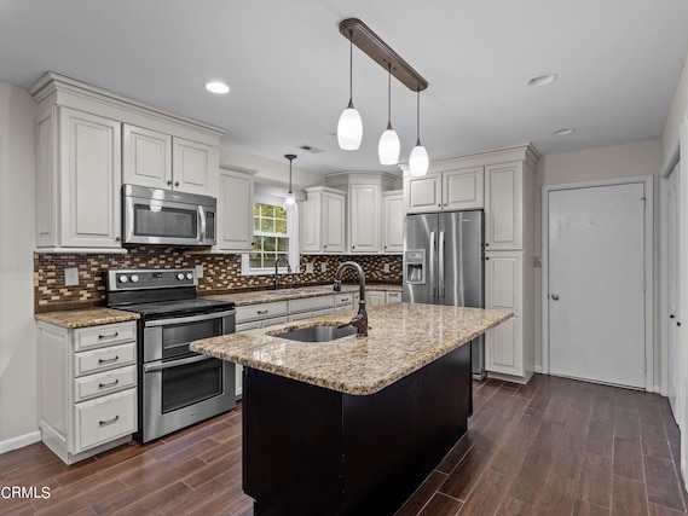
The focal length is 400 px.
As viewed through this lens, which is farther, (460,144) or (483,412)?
(460,144)

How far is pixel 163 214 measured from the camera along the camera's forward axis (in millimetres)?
3060

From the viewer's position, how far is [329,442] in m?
1.60

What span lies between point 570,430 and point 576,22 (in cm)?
268

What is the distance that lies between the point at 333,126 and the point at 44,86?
81.0 inches

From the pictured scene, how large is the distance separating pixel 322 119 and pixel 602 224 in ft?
9.99

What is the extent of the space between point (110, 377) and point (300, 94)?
2272mm

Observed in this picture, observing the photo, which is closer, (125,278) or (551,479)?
(551,479)

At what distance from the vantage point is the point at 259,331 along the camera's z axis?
2.08m

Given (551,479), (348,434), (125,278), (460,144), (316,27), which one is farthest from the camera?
(460,144)

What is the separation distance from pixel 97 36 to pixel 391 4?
150cm

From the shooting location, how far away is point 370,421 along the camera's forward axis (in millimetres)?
1752

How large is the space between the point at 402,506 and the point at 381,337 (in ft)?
2.92

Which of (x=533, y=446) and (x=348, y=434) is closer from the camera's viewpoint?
(x=348, y=434)

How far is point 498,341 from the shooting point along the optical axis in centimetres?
420

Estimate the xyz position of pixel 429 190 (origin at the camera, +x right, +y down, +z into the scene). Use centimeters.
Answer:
(96, -76, 454)

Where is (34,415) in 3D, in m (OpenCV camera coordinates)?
(-2.14, 1.08, 2.69)

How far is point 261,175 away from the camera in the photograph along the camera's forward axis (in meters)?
4.53

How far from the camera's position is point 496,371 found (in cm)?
423

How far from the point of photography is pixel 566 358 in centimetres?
436

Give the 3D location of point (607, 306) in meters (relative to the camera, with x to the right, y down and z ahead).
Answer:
(2.65, 0.49, 4.15)

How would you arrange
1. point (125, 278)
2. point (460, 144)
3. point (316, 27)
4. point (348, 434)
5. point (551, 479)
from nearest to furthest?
1. point (348, 434)
2. point (316, 27)
3. point (551, 479)
4. point (125, 278)
5. point (460, 144)

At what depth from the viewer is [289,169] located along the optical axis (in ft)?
16.0
